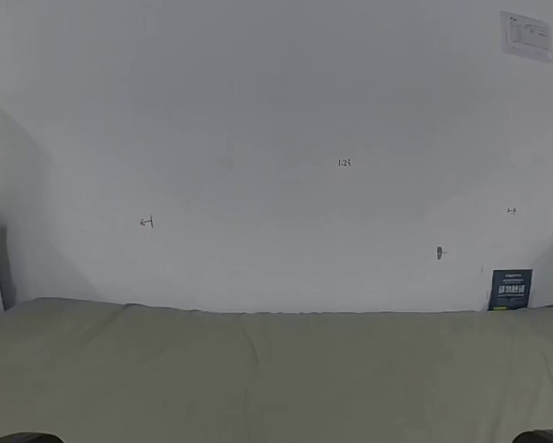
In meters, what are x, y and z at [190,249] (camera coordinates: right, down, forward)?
(-0.287, 0.091, 1.244)

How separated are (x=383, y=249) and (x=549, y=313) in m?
0.634

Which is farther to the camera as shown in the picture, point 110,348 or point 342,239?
point 342,239

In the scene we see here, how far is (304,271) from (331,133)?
45.4 cm

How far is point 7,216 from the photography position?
126.1cm

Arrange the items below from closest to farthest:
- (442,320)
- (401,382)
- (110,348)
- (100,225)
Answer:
1. (401,382)
2. (110,348)
3. (442,320)
4. (100,225)

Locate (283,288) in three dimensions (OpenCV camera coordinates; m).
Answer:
(0.023, 0.222, 1.249)

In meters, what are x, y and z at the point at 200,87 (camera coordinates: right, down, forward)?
(-0.245, -0.432, 1.167)

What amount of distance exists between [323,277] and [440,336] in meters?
0.434

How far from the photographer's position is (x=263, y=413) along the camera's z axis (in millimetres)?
641

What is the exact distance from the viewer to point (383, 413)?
633 mm

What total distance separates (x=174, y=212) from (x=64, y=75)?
0.655 m

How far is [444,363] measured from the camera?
0.798m

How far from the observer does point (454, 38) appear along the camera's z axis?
43.40 inches

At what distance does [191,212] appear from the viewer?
1226 millimetres

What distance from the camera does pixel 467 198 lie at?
1.182 meters

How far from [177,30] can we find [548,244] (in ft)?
4.988

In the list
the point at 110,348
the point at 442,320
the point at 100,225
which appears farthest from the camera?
the point at 100,225

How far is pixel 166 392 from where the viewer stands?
27.48 inches

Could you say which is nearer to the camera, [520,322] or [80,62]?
[520,322]

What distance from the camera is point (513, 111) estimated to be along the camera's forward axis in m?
1.128

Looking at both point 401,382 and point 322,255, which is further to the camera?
point 322,255

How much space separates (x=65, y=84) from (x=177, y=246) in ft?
2.353
